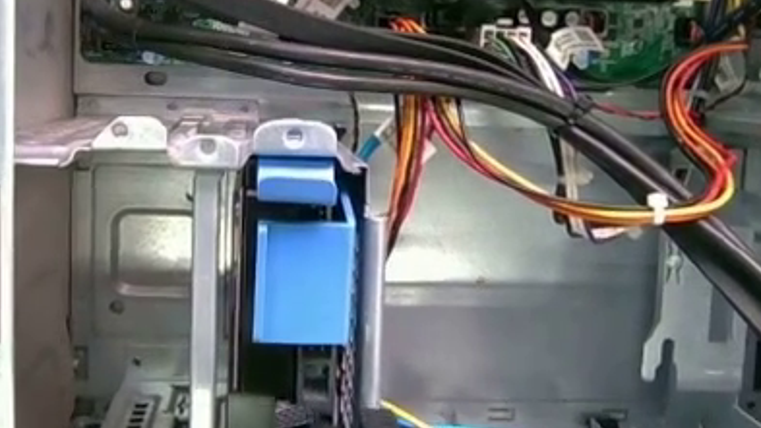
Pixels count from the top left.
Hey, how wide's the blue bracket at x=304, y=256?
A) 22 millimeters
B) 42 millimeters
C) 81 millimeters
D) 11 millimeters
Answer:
A
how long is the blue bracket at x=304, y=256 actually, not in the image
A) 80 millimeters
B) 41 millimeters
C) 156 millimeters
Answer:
B
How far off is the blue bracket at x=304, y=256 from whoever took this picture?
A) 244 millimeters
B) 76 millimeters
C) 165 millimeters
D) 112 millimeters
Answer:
C
